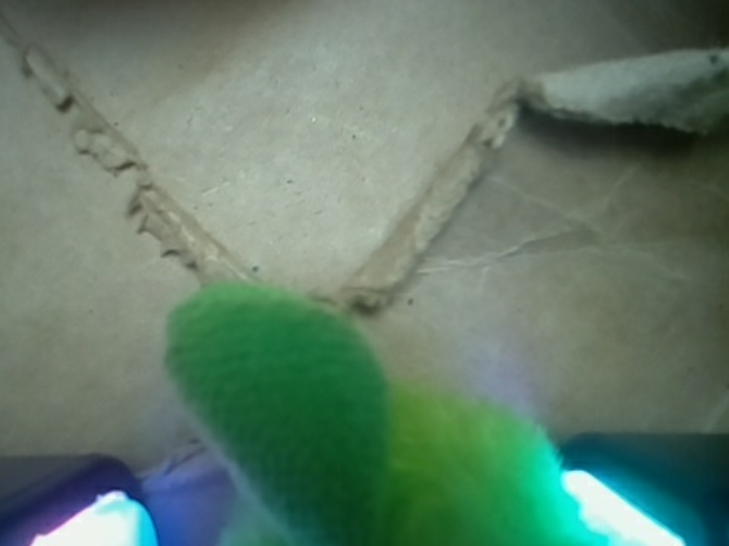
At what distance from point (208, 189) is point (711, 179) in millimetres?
66

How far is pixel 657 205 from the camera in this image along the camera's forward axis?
68mm

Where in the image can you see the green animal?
(436, 531)

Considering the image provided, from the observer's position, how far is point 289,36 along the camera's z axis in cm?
6.6

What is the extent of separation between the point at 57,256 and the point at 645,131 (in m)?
0.076

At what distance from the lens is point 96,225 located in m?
0.059

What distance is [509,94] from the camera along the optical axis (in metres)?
0.070

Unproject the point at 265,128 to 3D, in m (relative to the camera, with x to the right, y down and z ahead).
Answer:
(-0.012, -0.018, 0.064)

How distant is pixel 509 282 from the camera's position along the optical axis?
0.211ft

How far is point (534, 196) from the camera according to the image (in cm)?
6.4

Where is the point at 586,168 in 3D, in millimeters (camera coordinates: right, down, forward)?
(29, -14, 69)

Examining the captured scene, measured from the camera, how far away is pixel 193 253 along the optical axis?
0.196 feet

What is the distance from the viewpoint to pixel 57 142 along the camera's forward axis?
5.9 centimetres
